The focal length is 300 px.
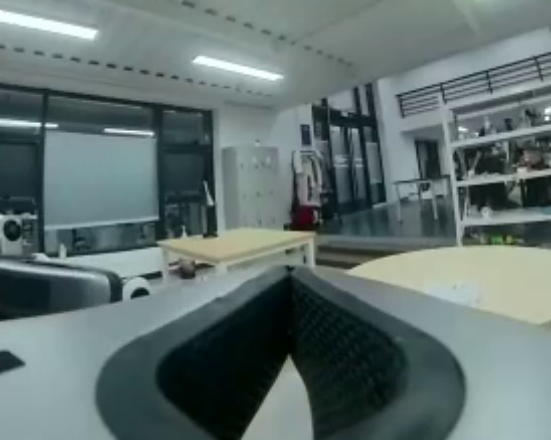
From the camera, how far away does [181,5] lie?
227.8 centimetres

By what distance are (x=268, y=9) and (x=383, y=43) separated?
1.774 m

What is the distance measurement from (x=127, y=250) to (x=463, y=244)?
14.652 feet

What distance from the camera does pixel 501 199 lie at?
3313 millimetres

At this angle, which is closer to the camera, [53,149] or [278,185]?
[53,149]

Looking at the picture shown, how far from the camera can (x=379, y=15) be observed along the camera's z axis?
2645 millimetres

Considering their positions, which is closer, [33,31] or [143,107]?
[33,31]

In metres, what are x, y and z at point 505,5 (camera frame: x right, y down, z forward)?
(2.653, -2.240, 2.304)

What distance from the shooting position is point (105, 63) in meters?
3.444

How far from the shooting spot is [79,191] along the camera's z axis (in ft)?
13.221

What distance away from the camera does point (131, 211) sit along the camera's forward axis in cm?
453.9

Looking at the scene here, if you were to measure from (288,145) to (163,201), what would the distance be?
274.8 centimetres

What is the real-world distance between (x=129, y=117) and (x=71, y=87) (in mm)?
998

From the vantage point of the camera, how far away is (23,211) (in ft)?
11.599

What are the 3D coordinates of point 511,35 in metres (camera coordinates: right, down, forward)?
(2.883, -2.020, 2.581)

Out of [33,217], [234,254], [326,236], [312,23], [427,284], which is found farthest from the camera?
[326,236]

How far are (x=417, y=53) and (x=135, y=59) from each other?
3878 millimetres

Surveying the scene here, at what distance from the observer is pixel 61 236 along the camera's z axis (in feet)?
12.889

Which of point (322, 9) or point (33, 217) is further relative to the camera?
point (33, 217)

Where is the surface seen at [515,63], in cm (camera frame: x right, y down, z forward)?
(693.2, -399.7, 639.6)

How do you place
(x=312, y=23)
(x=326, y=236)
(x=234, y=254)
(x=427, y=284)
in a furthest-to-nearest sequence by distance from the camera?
(x=326, y=236) → (x=312, y=23) → (x=234, y=254) → (x=427, y=284)

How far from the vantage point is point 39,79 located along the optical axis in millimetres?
3290

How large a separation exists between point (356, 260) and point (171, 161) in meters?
3.251
